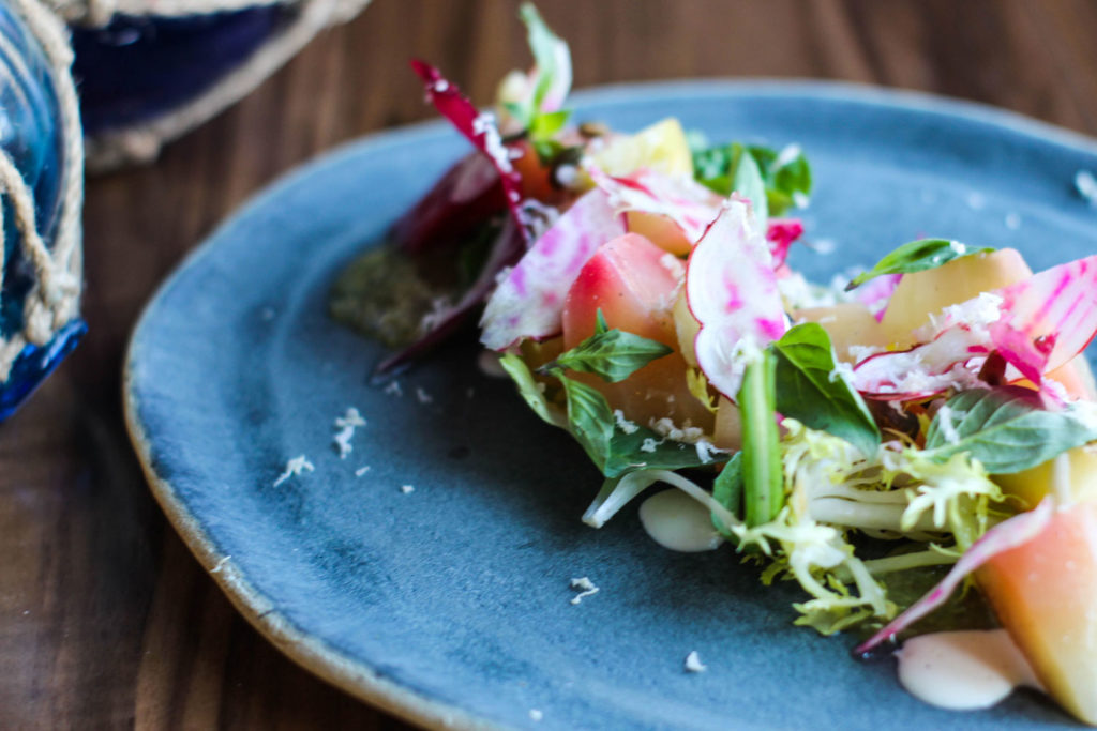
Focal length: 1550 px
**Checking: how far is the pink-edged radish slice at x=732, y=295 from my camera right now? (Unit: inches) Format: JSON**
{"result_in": 12.3}

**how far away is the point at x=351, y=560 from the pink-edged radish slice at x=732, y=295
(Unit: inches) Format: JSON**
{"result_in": 3.8}

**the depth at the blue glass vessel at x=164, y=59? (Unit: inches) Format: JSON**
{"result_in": 16.8}

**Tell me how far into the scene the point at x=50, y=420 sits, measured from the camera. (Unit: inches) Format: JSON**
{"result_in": 14.8}

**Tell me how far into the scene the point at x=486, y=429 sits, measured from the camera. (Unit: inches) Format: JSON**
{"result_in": 14.1}

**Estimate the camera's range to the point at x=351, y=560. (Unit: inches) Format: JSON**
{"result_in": 12.7}

